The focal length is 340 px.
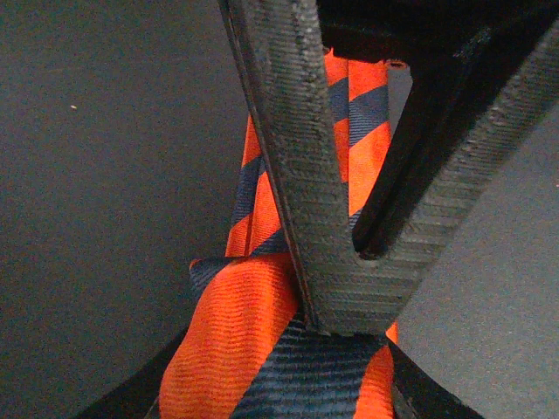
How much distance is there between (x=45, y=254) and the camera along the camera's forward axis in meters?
0.130

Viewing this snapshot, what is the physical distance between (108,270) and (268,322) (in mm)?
84

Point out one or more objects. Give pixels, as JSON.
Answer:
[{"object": "tie", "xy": [249, 335]}]

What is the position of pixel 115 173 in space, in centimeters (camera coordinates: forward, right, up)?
(14.8, -7.1, 1.7)

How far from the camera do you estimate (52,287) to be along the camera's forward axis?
12.3 cm

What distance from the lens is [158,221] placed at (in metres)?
0.135

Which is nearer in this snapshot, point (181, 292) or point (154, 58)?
point (181, 292)

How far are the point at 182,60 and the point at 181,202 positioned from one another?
0.306ft

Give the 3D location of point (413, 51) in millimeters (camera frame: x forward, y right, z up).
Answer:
(74, 29, 35)

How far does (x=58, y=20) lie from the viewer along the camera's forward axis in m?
0.214

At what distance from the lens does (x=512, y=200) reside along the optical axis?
131 mm

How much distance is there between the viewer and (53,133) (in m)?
0.163

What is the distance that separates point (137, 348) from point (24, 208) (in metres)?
0.082

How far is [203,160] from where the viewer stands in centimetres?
14.9

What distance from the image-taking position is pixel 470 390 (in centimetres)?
9.9

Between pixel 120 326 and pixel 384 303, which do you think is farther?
pixel 120 326

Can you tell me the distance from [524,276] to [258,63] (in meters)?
0.118

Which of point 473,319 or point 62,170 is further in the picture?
point 62,170
